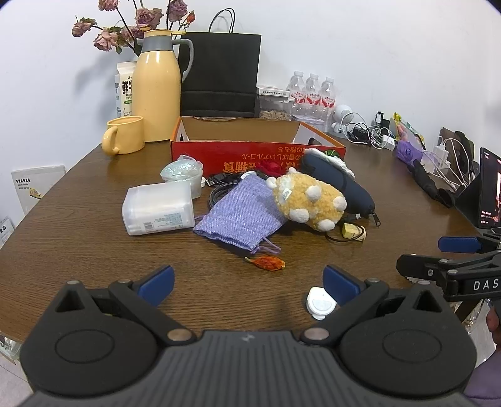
- Can I get the width of the yellow plush toy @ x=305, y=199? I need it in centimetres.
- ~5.4 centimetres
- the yellow mug @ x=124, y=136 or the yellow plush toy @ x=305, y=199 nearer to camera
- the yellow plush toy
- Find the real distance, not the image one, between the purple knit pouch @ x=246, y=216 and the yellow mug @ x=124, y=136. I need it in centimetres.
- ~38.9 centimetres
- Find the depth of the purple knit pouch @ x=246, y=216. I need it in centimetres.
- ~27.6 centimetres
